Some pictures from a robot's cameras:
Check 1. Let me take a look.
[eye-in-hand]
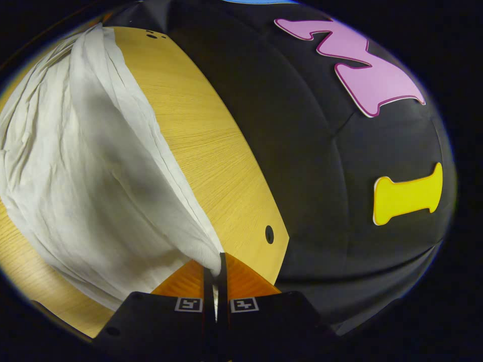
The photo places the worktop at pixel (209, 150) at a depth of 297mm.
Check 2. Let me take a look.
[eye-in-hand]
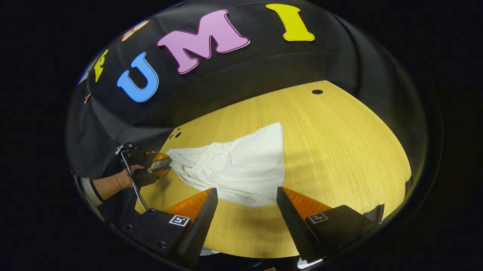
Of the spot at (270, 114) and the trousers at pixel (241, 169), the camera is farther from the spot at (270, 114).
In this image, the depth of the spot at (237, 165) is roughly 340mm.
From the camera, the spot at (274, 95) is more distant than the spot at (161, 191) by 185mm.
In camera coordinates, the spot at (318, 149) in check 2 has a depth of 271mm.
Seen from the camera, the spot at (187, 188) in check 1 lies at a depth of 213mm.
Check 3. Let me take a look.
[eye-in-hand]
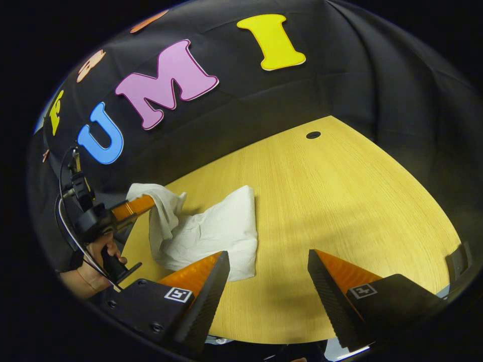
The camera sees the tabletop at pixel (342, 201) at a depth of 273mm.
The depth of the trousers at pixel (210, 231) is 391mm.
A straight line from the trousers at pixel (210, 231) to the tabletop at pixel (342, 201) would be 317mm long.
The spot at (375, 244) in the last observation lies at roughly 171mm from the camera.
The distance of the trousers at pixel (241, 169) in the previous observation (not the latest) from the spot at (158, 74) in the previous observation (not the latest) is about 665mm.
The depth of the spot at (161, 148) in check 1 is 196mm.
